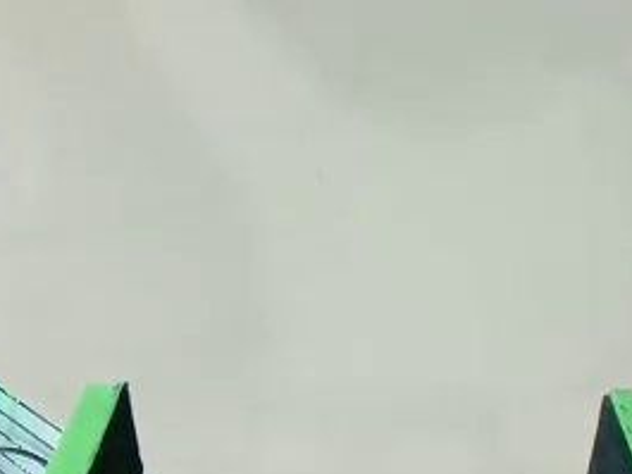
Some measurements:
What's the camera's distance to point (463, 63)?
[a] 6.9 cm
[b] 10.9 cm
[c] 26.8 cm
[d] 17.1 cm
c

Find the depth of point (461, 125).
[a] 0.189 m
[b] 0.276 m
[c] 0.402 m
b

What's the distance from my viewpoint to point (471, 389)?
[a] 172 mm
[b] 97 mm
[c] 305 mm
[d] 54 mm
c

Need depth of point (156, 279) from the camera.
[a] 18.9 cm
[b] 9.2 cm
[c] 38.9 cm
c

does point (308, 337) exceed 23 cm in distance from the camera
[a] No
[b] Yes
b

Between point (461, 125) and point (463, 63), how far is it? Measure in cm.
2.1 cm.

